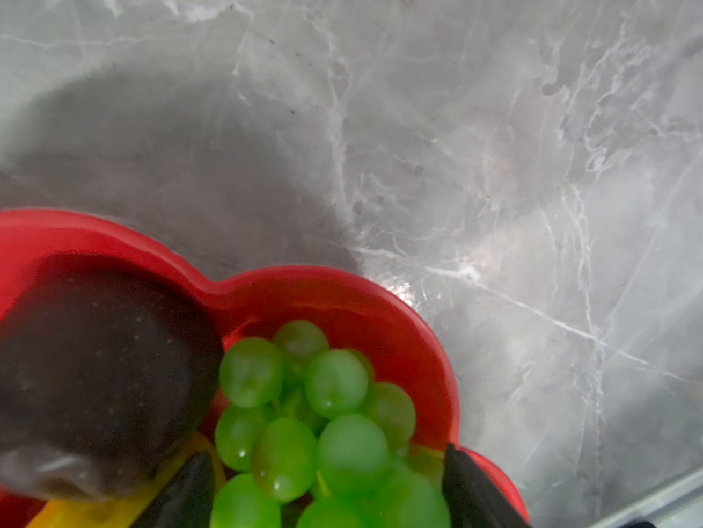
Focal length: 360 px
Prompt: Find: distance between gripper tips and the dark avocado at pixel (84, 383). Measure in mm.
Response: 61 millimetres

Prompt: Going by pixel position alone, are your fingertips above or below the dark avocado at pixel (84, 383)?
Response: below

